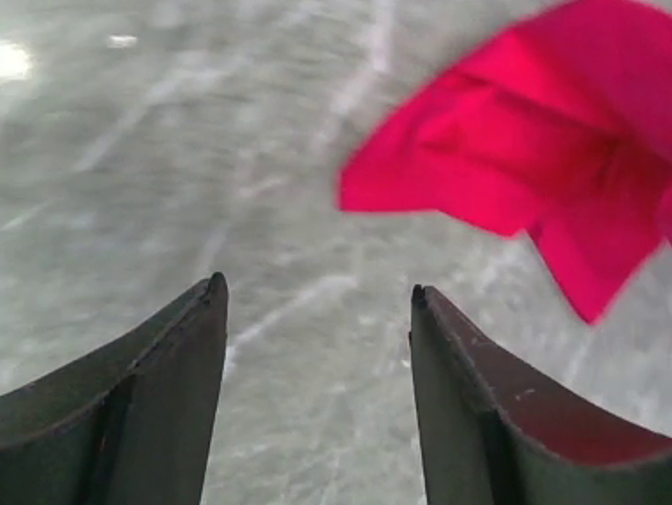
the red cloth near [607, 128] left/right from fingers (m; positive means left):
-0.169
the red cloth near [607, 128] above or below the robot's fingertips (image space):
above
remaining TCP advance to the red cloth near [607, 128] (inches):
9.5
